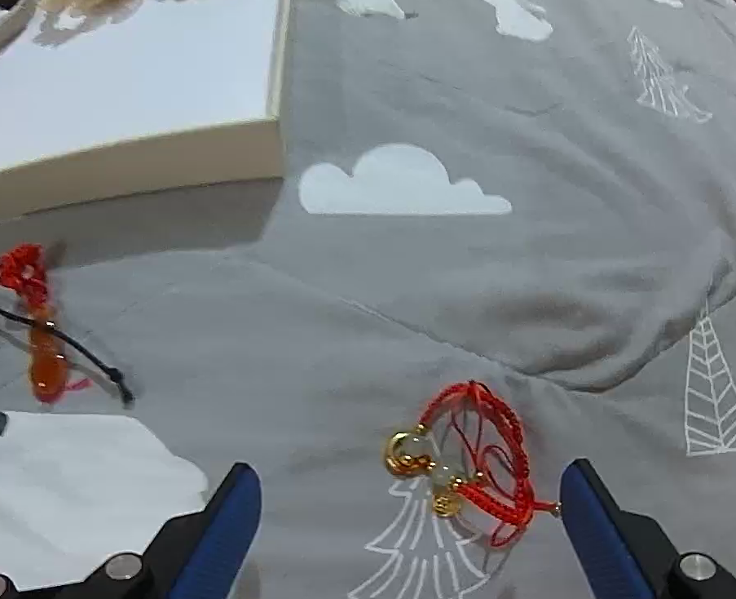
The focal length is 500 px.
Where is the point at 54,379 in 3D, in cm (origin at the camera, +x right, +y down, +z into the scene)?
(-11.8, 2.7, 15.9)

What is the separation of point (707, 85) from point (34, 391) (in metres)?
0.376

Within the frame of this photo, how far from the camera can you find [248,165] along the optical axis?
185 millimetres

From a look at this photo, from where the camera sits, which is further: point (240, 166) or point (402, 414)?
point (240, 166)

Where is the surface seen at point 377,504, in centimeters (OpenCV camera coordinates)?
(0.2, 6.4, 14.9)

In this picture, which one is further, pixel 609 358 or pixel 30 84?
pixel 30 84

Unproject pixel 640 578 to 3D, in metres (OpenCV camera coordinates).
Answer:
(0.045, 0.047, 0.066)

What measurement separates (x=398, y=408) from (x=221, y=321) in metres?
0.068

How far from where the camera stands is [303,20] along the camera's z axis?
0.237m

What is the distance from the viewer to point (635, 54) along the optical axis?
0.777 feet

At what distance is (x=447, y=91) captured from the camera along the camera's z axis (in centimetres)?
21.6

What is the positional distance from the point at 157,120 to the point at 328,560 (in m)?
0.196

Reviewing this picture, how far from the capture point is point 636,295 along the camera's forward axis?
177 mm

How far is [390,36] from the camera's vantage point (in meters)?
0.231

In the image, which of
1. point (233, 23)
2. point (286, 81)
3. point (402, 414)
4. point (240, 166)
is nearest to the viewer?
point (402, 414)

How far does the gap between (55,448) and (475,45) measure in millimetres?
259

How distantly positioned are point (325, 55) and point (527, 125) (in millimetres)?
102

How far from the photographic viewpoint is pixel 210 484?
0.149 meters

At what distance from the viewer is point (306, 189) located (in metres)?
0.194

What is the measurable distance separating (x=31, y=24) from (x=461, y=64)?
290 millimetres

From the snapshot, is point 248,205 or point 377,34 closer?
point 248,205

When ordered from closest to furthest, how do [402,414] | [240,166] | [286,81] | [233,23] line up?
[402,414], [240,166], [286,81], [233,23]

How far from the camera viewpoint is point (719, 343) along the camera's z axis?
17.2 centimetres
